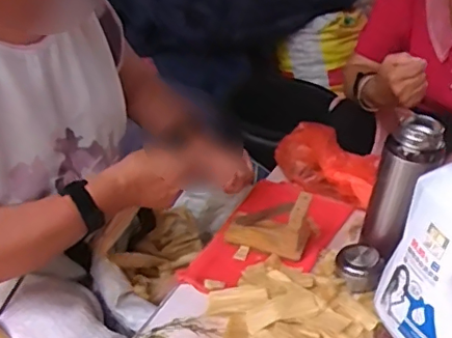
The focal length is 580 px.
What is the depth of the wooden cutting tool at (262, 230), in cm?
82.1
